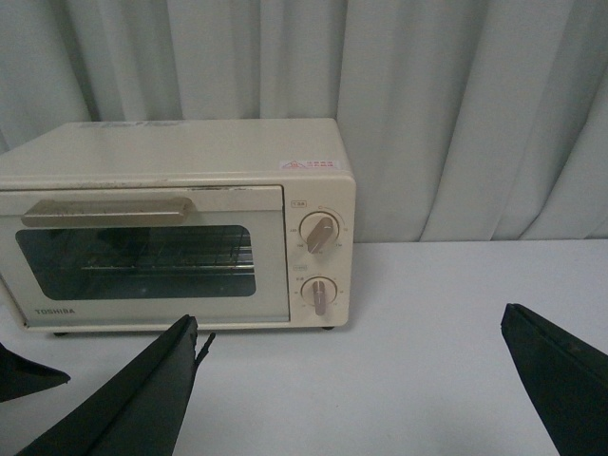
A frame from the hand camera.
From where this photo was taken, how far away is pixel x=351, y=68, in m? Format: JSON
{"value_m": 0.45}
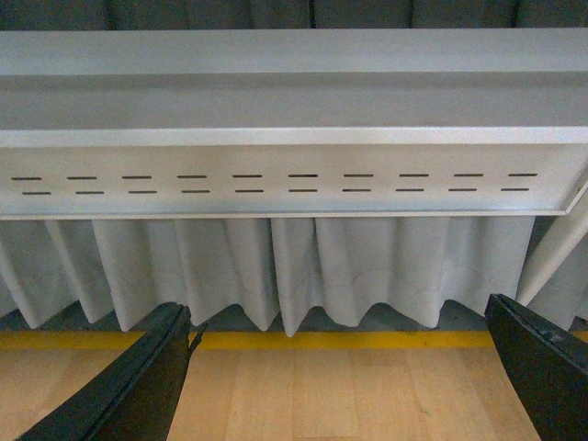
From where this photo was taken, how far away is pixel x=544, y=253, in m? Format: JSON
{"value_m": 0.67}
